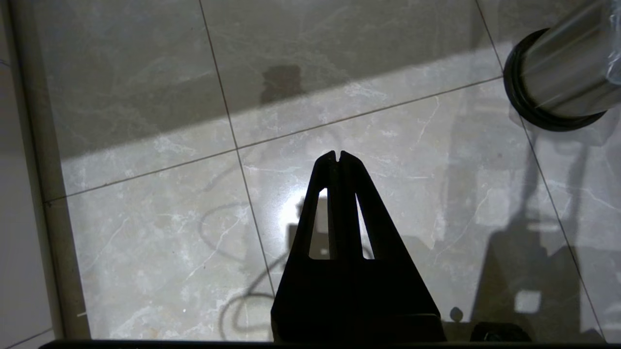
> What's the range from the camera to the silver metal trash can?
The camera is separated from the silver metal trash can by 56.5 centimetres.
